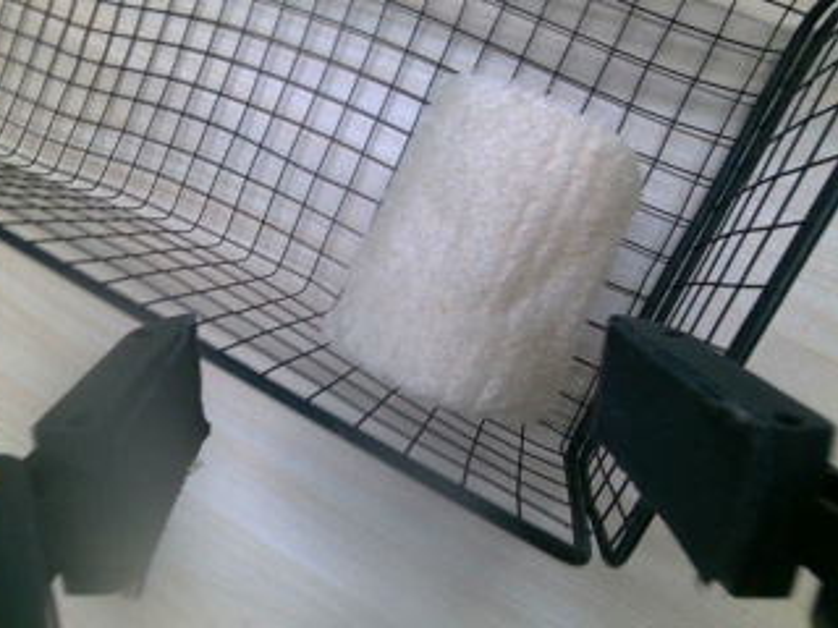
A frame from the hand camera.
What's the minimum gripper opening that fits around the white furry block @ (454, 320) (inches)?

Approx. 2.2 in.

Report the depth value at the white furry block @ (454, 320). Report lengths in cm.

Approx. 13.3 cm.

